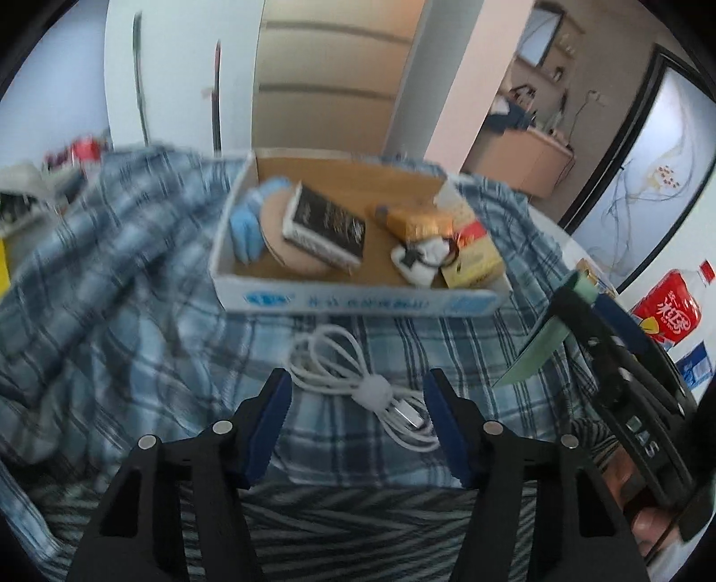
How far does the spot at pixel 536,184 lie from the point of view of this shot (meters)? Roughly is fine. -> About 1.37 meters from the camera.
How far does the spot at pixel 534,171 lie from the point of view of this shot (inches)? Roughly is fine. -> That's 50 inches.
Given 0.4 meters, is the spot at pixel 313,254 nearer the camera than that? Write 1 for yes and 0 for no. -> 1
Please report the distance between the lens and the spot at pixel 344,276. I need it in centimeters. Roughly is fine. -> The camera is 23 centimeters from the spot at pixel 344,276.
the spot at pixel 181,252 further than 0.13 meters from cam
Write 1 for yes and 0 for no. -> 1
